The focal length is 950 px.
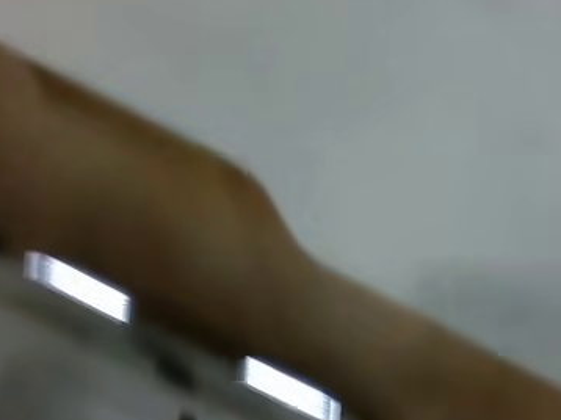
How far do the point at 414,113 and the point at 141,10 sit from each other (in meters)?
0.149

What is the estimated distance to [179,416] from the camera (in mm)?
470

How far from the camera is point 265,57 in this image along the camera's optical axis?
487mm

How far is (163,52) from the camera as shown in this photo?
0.493 meters

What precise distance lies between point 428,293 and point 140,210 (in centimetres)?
15.3

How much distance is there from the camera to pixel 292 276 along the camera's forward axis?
480mm

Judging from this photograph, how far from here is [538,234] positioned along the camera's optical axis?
0.465 m

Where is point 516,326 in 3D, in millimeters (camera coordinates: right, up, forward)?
(116, -58, 463)

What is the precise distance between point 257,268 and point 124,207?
0.250ft

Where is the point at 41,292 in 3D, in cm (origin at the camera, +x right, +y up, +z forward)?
(-11.8, -4.1, 48.0)

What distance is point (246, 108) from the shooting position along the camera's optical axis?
487 mm

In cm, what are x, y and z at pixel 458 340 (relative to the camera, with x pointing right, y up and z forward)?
(8.8, -6.5, 46.7)

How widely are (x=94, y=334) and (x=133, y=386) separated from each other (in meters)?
0.032

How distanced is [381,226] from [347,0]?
11.5 centimetres

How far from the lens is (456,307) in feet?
1.532

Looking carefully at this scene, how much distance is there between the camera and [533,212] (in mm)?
466

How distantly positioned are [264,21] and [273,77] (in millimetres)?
29

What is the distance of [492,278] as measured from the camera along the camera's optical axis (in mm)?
466
